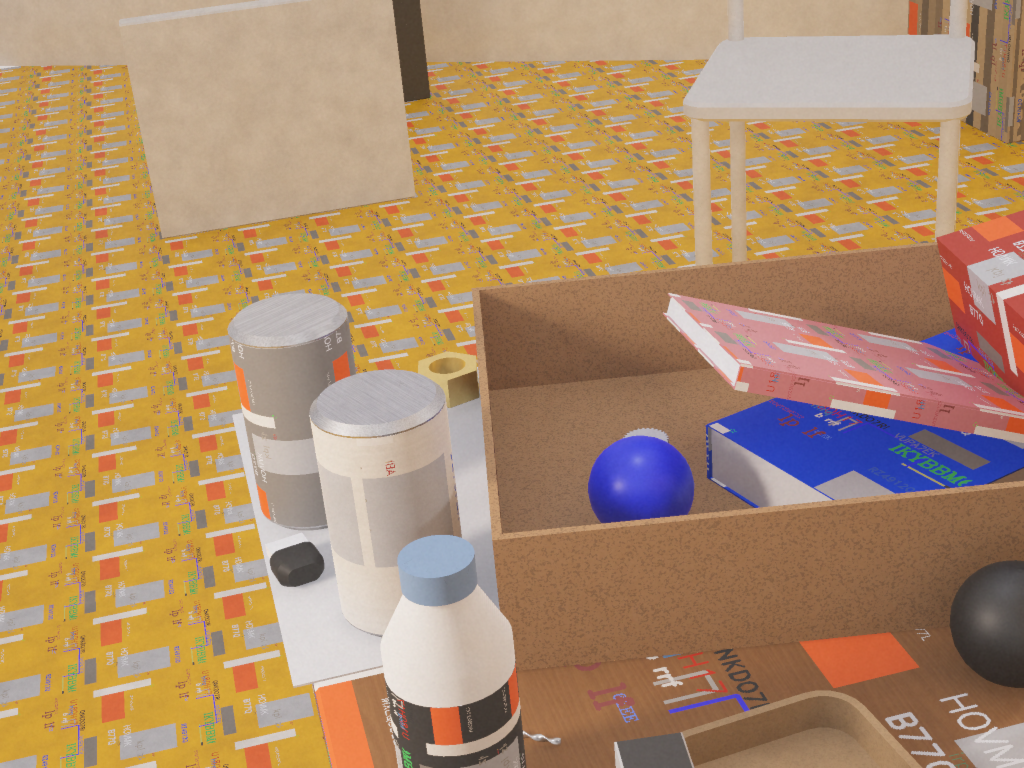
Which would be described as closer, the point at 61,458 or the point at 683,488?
the point at 683,488

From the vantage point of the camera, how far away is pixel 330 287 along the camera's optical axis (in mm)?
2962

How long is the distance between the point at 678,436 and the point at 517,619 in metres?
0.236

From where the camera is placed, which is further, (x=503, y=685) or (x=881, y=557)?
(x=881, y=557)

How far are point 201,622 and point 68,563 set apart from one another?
0.925 ft

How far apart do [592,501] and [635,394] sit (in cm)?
18.0

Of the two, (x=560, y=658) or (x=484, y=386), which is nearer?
(x=560, y=658)

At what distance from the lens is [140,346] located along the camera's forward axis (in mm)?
2779

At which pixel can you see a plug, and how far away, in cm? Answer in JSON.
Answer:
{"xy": [295, 560], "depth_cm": 78.1}

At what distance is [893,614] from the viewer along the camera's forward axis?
0.703 metres

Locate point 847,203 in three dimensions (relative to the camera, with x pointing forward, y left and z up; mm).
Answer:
(3141, -718, 386)

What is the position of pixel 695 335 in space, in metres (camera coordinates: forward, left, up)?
(0.805, -0.101, 0.027)

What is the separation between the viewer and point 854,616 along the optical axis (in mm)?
703

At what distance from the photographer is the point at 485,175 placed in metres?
3.512

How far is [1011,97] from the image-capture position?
3347 millimetres

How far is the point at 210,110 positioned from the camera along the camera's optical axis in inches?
126.25

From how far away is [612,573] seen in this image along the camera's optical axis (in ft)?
2.244

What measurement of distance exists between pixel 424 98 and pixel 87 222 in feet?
3.673

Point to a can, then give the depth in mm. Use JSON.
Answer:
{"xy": [281, 395], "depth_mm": 793}
